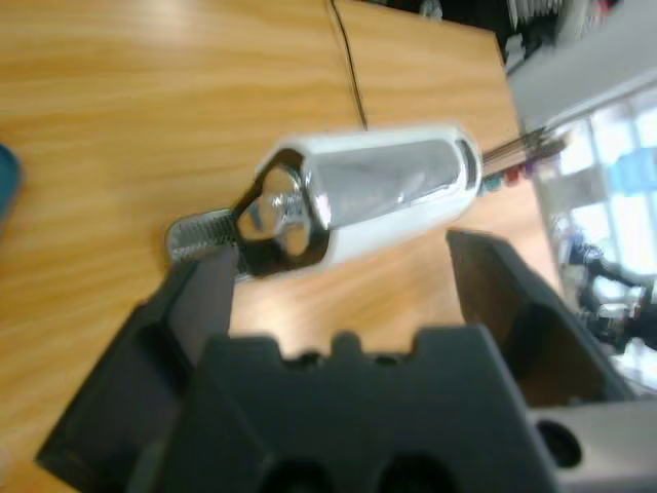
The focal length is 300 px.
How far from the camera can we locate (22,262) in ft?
0.88

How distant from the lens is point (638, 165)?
6.125 feet

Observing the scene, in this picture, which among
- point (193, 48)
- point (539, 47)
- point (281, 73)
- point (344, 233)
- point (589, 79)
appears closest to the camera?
point (344, 233)

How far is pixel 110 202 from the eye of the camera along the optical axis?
12.28 inches

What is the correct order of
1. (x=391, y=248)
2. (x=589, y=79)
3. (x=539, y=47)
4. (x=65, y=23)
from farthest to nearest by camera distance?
(x=589, y=79) > (x=539, y=47) > (x=391, y=248) > (x=65, y=23)

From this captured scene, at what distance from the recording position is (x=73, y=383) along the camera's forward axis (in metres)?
0.28

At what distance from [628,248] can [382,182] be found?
277.0 cm

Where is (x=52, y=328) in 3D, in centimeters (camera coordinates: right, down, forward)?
(-26.0, 5.7, 27.6)

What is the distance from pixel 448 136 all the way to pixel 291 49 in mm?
321

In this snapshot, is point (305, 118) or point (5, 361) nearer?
point (5, 361)

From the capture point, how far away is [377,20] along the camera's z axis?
1.865 ft

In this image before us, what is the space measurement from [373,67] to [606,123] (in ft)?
7.06

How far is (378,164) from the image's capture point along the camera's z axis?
22.2 cm

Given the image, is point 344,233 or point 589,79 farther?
point 589,79

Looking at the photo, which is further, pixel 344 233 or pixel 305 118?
pixel 305 118

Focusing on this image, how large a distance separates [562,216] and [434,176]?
258.6cm

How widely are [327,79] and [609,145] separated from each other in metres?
2.31

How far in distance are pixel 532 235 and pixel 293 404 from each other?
0.94m

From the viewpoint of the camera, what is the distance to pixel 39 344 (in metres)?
0.27

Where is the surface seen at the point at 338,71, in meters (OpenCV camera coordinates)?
(0.005, -0.322, 0.503)

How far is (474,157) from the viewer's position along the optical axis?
293 mm

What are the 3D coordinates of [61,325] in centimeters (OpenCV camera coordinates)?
(-25.5, 5.5, 27.9)

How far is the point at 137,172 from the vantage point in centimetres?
32.8
